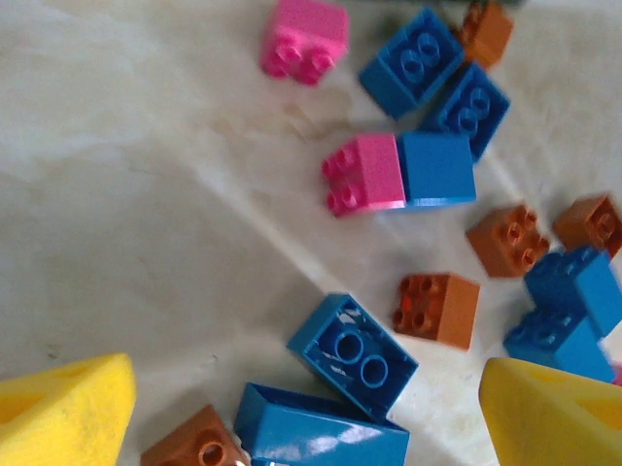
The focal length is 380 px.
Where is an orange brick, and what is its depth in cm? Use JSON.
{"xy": [437, 310], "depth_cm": 17.0}
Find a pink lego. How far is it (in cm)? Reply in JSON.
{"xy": [307, 34], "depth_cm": 15.8}
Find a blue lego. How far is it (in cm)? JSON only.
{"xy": [340, 340], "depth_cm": 16.6}
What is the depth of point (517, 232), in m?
0.202
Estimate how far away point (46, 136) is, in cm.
14.7
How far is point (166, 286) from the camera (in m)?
0.156
